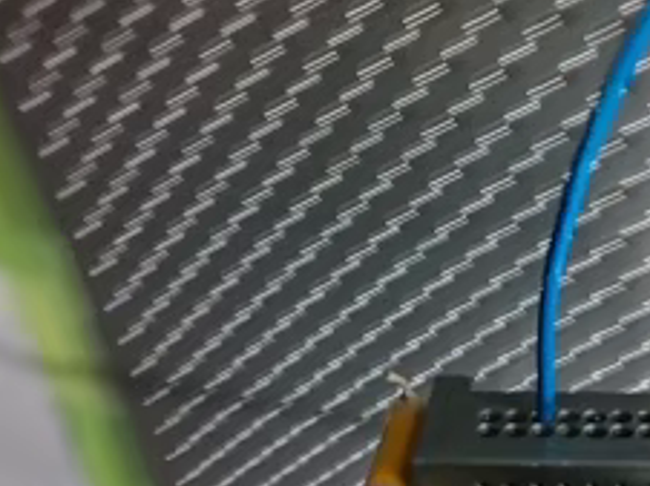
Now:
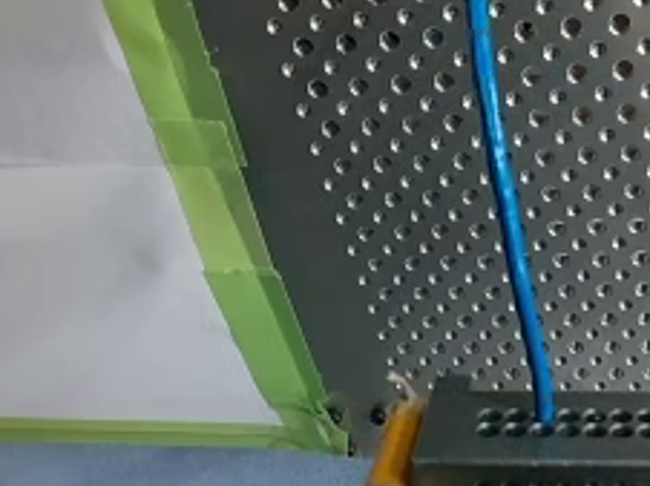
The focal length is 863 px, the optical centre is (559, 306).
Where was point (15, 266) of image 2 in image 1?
out of view
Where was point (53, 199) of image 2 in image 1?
out of view
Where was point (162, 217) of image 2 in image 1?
out of view
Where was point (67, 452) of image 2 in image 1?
out of view
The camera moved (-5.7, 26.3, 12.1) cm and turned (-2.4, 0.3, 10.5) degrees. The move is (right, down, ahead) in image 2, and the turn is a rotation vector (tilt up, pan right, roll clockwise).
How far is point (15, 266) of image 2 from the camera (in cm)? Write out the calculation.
Same point in image 1: out of view, so can't triangulate
Estimated depth ≈ 51.0 cm
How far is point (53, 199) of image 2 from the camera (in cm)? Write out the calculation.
Same point in image 1: out of view, so can't triangulate
Estimated depth ≈ 46.9 cm
